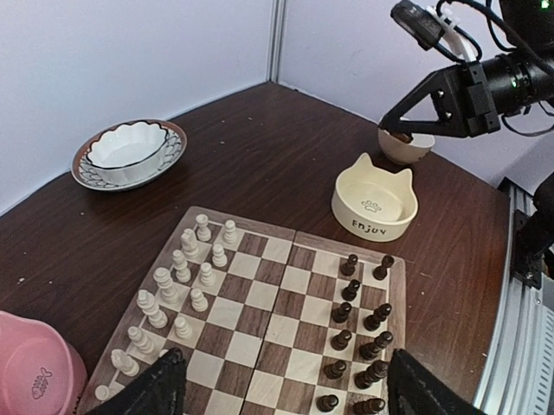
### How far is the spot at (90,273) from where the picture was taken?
around 12.0 in

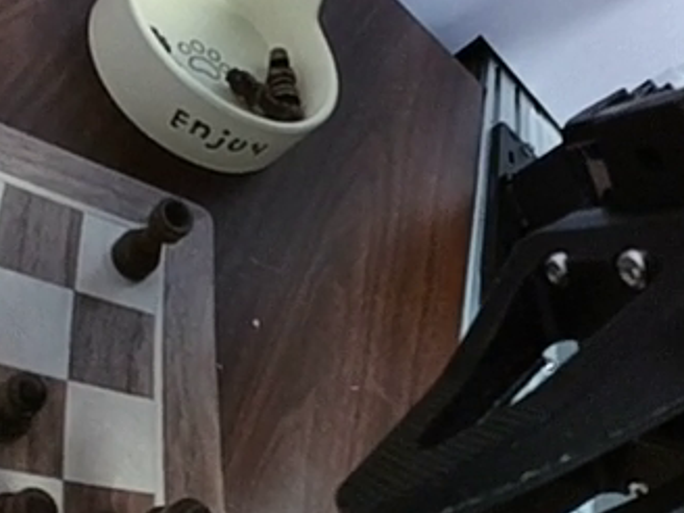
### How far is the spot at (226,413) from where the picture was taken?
around 10.3 in

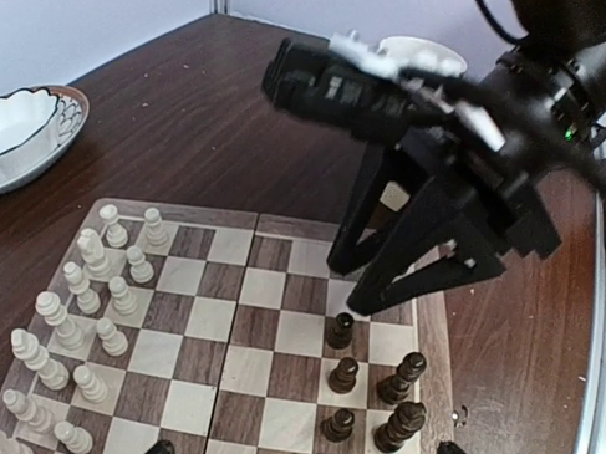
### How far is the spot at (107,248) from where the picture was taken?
around 11.6 in

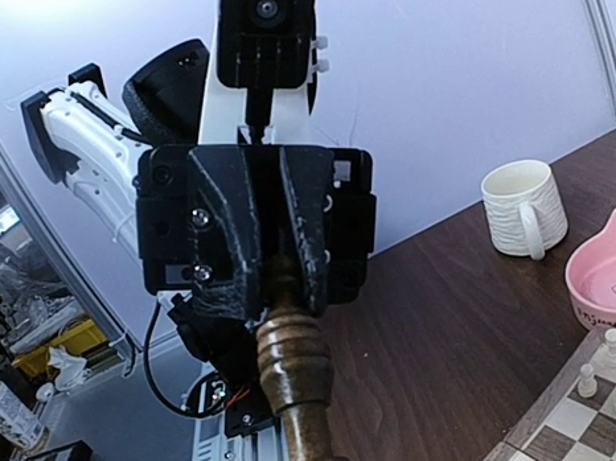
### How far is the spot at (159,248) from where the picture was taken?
around 7.3 in

